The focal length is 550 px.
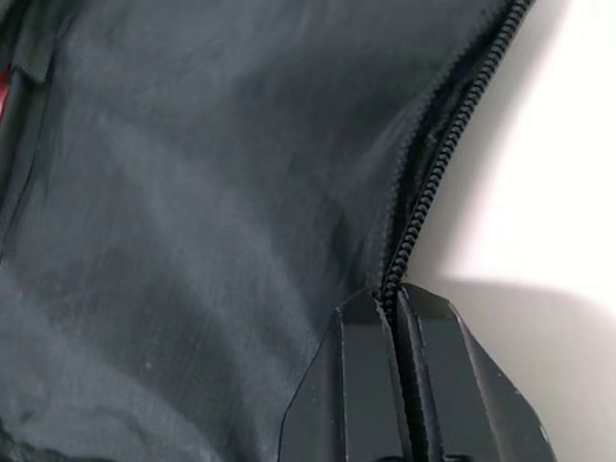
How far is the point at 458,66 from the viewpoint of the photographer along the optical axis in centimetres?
10.1

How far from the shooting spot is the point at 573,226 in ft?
0.323

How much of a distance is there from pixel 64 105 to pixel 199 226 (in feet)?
0.211

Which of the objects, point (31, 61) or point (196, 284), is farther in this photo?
point (31, 61)

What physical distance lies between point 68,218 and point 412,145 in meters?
0.087

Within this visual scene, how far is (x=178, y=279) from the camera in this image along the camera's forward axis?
0.116 meters

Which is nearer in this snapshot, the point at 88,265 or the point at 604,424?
the point at 604,424

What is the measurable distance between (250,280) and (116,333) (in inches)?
1.29

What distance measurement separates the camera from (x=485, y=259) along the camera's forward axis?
10.3cm

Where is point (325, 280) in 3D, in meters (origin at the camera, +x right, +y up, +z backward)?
(0.003, -0.009, -0.100)

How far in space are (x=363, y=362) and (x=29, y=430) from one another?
0.086 metres

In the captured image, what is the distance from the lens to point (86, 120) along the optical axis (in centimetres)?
14.6

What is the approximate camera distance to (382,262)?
9.4 cm

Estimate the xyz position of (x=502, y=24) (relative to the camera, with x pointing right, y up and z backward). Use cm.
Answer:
(3.6, 3.8, -10.1)

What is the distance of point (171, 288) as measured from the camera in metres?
0.116

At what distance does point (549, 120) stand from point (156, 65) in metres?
0.096

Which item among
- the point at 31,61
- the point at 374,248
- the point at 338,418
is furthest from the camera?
the point at 31,61

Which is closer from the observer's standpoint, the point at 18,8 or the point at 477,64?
the point at 477,64

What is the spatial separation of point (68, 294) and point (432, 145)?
8.7 centimetres

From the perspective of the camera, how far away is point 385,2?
4.56 inches

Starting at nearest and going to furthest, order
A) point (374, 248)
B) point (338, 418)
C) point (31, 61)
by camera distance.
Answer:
point (338, 418), point (374, 248), point (31, 61)

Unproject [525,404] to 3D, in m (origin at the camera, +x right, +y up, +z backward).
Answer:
(0.027, -0.021, -0.064)

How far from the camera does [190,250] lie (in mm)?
117
